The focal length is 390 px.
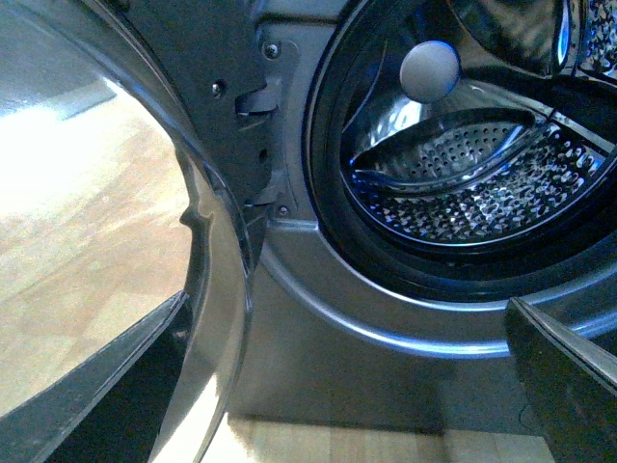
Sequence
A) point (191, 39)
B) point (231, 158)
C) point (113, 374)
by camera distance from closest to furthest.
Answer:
point (113, 374)
point (191, 39)
point (231, 158)

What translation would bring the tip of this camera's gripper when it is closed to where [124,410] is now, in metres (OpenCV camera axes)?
(-0.044, 0.014, -0.031)

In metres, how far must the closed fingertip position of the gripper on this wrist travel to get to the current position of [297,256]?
0.33

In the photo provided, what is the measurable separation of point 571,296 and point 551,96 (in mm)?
418

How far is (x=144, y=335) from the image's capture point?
0.08 metres

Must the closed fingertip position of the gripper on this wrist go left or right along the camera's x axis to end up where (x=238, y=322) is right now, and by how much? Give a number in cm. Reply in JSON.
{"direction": "left", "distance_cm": 5.1}

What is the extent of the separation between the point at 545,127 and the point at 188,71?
672mm

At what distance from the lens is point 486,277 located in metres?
0.48

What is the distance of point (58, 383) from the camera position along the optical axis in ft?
0.22

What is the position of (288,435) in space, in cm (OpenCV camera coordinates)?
(-3.1, 32.0, 61.7)

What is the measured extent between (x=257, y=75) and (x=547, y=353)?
0.26 metres

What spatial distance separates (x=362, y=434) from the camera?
24.31 inches

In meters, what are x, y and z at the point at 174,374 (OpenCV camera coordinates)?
(-0.032, 0.033, 0.091)

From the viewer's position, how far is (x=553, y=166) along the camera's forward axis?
0.59 metres

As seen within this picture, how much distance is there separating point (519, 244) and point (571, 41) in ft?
1.27

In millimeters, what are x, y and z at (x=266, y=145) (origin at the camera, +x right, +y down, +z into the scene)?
(-35, -77, 321)

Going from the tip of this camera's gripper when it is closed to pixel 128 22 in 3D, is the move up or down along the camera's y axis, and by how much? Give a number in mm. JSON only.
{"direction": "up", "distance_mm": 119}

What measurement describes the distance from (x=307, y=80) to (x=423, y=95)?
0.51m

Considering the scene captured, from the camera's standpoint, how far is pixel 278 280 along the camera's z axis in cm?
43.6

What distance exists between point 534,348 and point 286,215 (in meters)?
0.32

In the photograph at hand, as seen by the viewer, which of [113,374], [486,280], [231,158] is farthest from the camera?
[486,280]

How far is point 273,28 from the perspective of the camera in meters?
0.29

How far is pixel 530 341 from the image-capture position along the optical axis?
8.8cm

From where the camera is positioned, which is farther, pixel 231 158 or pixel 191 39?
pixel 231 158

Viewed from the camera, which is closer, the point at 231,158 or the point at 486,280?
the point at 231,158

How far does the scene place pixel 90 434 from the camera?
6.2cm

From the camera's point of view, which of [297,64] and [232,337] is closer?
[232,337]
